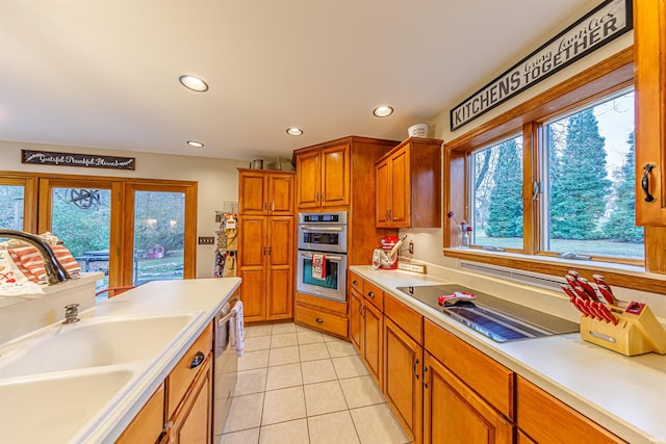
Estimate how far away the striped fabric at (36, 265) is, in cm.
101.2
